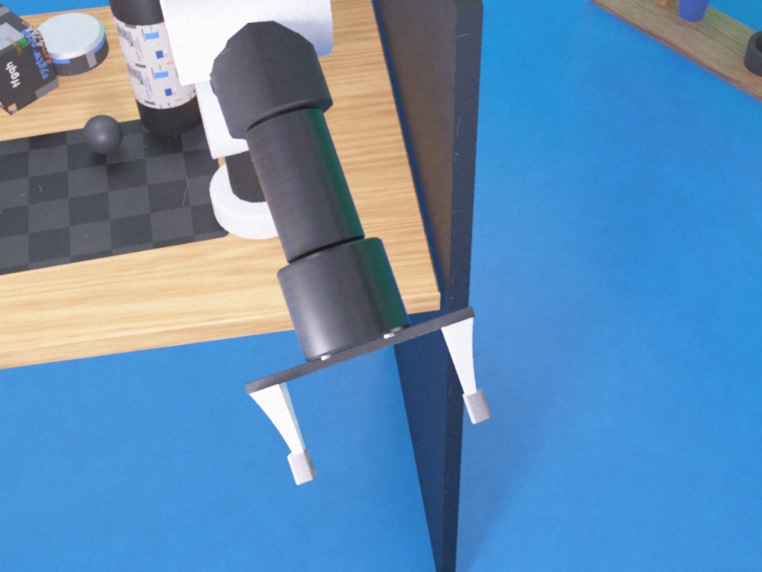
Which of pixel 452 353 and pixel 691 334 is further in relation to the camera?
pixel 691 334

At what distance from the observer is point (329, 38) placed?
1.914ft

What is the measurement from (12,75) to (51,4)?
1446 mm

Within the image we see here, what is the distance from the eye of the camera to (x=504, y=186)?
2138 millimetres

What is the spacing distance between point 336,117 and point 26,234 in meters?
0.36

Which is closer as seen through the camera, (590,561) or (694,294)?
(590,561)

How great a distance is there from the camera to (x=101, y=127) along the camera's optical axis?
1175 mm

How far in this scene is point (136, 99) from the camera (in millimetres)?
1203

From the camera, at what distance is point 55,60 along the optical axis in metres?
1.27

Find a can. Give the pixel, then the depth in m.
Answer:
(75, 44), 1.277 m

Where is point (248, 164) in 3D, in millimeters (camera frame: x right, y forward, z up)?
(-129, 1062, 119)

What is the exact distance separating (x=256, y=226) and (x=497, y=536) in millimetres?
782

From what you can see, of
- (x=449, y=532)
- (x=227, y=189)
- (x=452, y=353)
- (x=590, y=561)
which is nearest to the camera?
(x=452, y=353)

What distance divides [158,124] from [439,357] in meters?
0.41

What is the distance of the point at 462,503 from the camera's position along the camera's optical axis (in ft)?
5.60

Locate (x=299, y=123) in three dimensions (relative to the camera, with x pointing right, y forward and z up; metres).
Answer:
(-0.042, 0.568, 0.085)

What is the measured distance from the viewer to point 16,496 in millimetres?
1739

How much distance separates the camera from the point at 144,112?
120.7 cm
